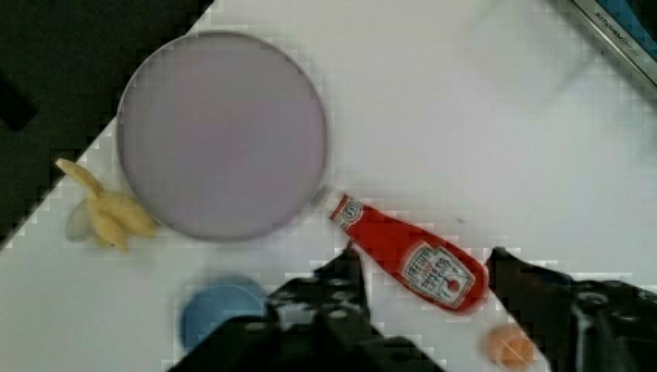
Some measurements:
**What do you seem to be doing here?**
I seem to be reaching to pick up the red bottle.

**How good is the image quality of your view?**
It is soft and low-resolution, with visible compression artefacts.

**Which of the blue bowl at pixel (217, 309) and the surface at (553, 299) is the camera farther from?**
The blue bowl at pixel (217, 309).

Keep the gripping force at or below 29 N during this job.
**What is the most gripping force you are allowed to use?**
29 N

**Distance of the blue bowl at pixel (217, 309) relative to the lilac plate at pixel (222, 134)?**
About 202 mm.

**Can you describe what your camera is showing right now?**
A black gripper is over a white surface holding a round purplish-grey plate, a red bottle with a white label, a yellow peeled-banana-like object, a blue round item and a small orange object.

